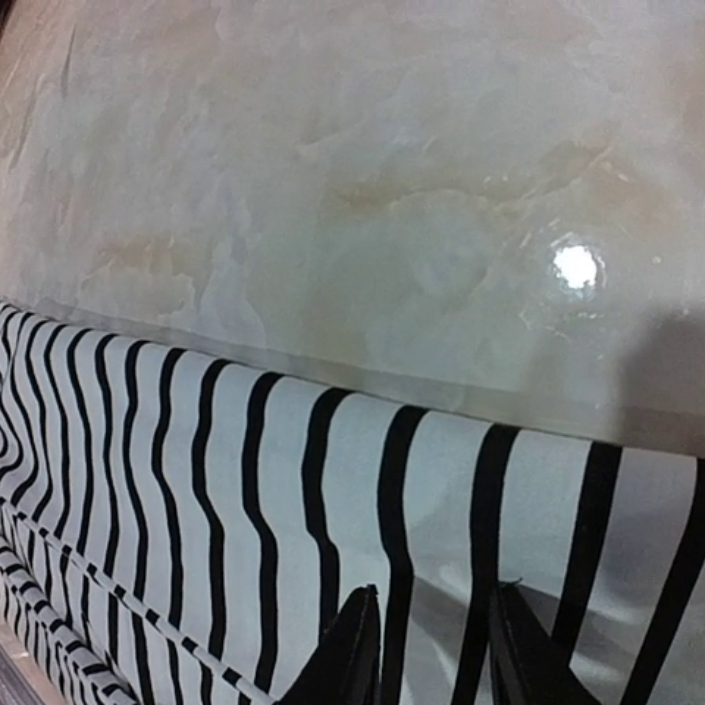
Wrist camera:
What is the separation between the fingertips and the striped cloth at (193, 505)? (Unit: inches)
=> It's 3 in.
